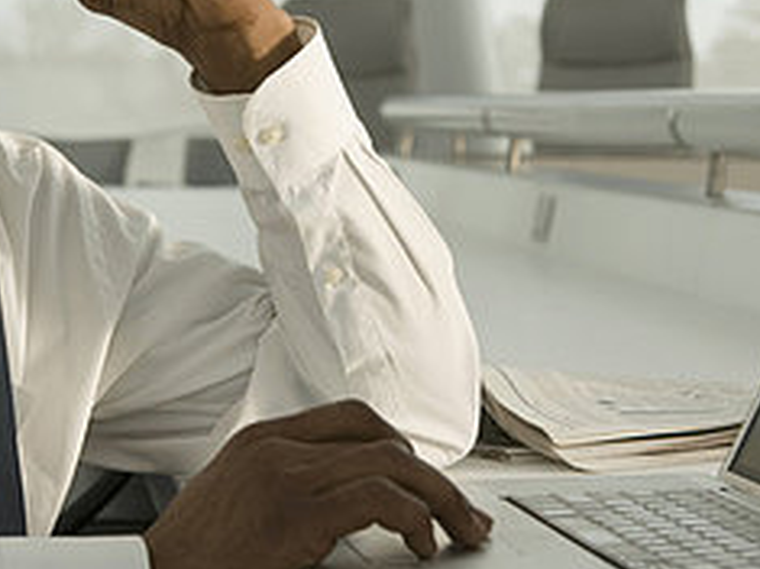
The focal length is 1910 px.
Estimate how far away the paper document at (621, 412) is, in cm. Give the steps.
Edges: (483, 392), (753, 412)
Actual span ≈ 20.5 cm
Span in the image = √((753 - 483)² + (412 - 392)²) = 271 px
Distance from the camera = focal length · actual span / span in the image = 1910 · 20.5 / 271 = 144.5 cm
